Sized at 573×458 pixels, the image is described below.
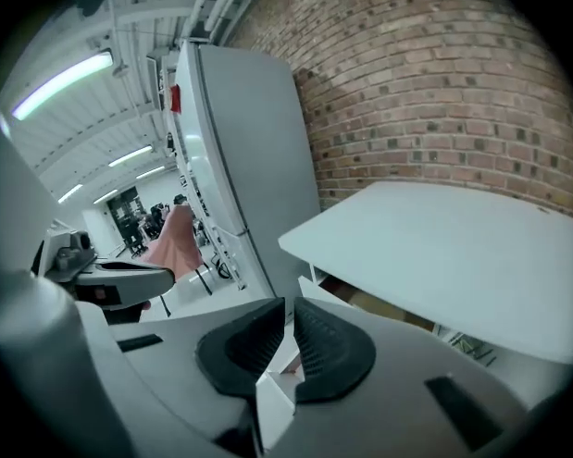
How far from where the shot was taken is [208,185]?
0.549m

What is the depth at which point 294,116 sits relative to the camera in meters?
0.606

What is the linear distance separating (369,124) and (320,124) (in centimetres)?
27.6

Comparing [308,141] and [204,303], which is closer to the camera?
[308,141]

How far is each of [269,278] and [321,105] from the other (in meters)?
0.958

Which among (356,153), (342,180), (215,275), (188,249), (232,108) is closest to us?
(232,108)

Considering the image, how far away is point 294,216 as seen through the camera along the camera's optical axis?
734mm

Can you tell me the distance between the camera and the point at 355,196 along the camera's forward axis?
46.0 centimetres

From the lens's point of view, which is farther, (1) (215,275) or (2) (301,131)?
(1) (215,275)

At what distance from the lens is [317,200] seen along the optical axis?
831mm

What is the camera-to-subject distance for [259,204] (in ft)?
1.915

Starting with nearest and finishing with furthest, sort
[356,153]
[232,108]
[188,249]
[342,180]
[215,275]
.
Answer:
[232,108] < [356,153] < [342,180] < [188,249] < [215,275]

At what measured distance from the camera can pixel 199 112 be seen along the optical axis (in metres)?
0.351

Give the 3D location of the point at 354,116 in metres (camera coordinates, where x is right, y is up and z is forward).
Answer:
(0.313, 0.531, 0.507)

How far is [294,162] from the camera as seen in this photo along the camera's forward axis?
667mm

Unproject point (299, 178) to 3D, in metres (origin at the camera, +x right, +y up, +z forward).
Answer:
(0.067, 0.268, 0.706)

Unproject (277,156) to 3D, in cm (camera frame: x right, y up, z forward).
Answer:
(-4.3, 33.1, 59.7)

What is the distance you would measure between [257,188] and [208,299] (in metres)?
1.230

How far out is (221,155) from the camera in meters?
0.444

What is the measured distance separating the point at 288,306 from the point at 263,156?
86.4 centimetres

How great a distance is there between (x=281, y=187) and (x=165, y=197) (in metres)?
6.100

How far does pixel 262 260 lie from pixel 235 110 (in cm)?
64.8
